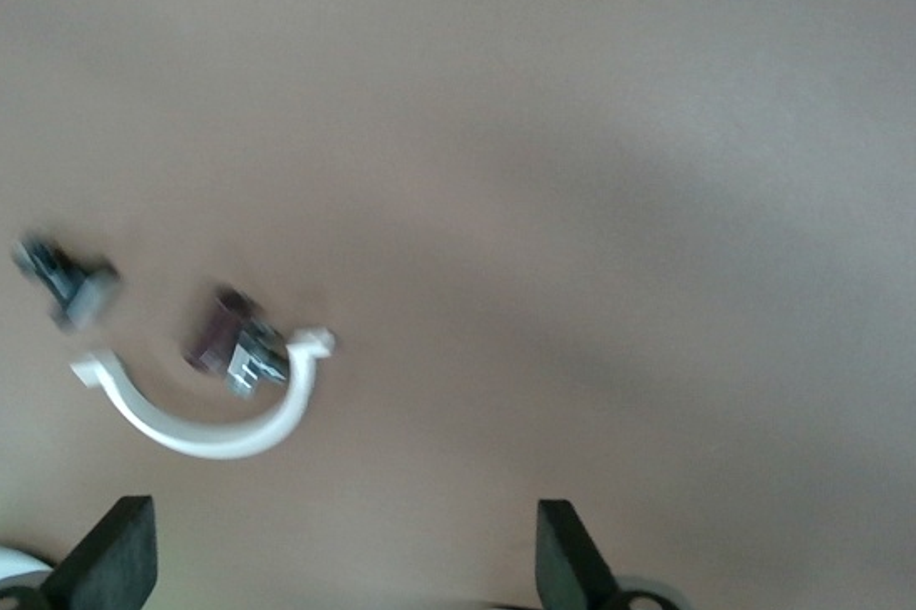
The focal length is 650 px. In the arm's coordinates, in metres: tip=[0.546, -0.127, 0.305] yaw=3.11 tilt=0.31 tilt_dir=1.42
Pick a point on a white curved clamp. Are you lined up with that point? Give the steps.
White curved clamp: at (101, 370)
Going straight down, the gripper lands at: (387, 206)
Gap right in the picture ~ -0.226 m
Gap up in the picture ~ -0.128 m
Picture right, in the arm's axes = (cos(yaw), sin(yaw)) = (cos(3.11), sin(3.11)) = (-1.000, 0.032)
Picture up, in the arm's axes = (-sin(yaw), cos(yaw)) = (-0.032, -1.000)
Move = gap right * picture right + gap up * picture up = -0.226 * (-1.000, 0.032) + (-0.128) * (-0.032, -1.000) = (0.230, 0.121) m
New position = tip + move = (0.546, -0.127) + (0.230, 0.121) = (0.776, -0.006) m
Length of the move = sqrt(0.230**2 + 0.121**2) = 0.260 m
Lined up (within 0.02 m)? 0.260 >= 0.02, so no
